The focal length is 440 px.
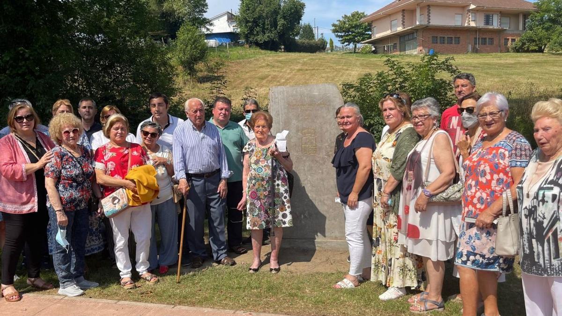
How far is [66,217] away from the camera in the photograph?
4207mm

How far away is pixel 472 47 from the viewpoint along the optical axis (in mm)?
41531

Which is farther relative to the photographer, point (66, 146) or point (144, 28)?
point (144, 28)

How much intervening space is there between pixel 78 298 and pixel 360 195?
2.91m

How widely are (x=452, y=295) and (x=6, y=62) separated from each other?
8.72m

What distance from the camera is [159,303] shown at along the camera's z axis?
4117mm

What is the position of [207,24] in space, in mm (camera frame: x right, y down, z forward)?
(-9531, -17357, 57062)

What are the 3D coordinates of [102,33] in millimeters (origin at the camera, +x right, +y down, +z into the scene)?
(-4534, -3158, 11164)

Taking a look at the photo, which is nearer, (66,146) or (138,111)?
(66,146)

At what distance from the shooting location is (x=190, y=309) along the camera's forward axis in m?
3.91

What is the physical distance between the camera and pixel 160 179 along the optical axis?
4.79 metres

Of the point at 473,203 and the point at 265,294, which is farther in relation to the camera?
the point at 265,294

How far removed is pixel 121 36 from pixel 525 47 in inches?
1447

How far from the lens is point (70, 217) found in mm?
4301

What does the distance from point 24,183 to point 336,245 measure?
3635 millimetres

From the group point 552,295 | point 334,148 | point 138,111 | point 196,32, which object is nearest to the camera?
point 552,295

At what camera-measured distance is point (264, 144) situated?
495 centimetres

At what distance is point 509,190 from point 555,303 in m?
0.74

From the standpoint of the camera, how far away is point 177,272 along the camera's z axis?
16.4 ft

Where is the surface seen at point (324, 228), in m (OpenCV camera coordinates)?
(0.57, 0.93, 5.75)

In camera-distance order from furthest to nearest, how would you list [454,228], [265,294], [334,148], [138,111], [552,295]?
1. [138,111]
2. [334,148]
3. [265,294]
4. [454,228]
5. [552,295]

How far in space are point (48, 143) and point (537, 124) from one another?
4.48 metres

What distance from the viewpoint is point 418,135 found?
3.93m
